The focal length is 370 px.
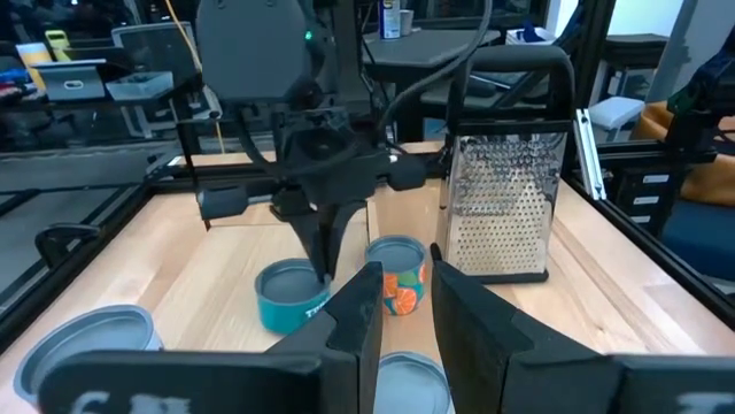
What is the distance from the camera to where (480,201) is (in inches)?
15.17

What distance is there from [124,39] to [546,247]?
8.767 feet

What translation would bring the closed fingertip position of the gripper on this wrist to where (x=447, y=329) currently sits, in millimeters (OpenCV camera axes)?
(8, 9, -22)

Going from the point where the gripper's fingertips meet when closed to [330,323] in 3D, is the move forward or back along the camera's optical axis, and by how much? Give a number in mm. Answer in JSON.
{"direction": "back", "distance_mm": 42}

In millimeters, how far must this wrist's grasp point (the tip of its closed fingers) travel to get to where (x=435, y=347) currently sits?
270

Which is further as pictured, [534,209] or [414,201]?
[414,201]

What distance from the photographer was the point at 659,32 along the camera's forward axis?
2.490m

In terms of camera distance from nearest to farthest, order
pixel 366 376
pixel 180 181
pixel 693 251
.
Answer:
pixel 366 376
pixel 180 181
pixel 693 251

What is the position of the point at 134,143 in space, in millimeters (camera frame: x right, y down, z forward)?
(-1938, -559, 3025)

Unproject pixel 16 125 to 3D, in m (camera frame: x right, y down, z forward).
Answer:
(-3.193, -0.769, 3.318)

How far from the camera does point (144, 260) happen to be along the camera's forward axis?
485 mm

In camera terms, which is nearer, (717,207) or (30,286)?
(30,286)

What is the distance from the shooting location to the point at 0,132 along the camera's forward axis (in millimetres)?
3248

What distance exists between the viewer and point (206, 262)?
0.404 metres

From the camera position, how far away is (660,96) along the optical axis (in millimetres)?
1144

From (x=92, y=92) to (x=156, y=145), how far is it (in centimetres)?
135.7

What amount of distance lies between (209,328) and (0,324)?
0.242m

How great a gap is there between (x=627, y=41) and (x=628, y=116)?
6.171ft

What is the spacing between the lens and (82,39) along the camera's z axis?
1893 millimetres

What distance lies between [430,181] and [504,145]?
30.7 cm

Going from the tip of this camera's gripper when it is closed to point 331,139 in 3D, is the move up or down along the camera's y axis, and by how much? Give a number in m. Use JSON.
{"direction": "up", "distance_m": 0.068}

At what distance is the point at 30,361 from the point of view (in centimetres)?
20.0

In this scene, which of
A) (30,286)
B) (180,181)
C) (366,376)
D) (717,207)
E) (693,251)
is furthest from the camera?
(717,207)

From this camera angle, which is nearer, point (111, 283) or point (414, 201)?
point (111, 283)

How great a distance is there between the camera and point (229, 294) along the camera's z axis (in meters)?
0.359

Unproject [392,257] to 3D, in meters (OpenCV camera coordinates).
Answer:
(0.022, 0.048, 0.390)

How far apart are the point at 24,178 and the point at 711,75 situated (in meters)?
4.105
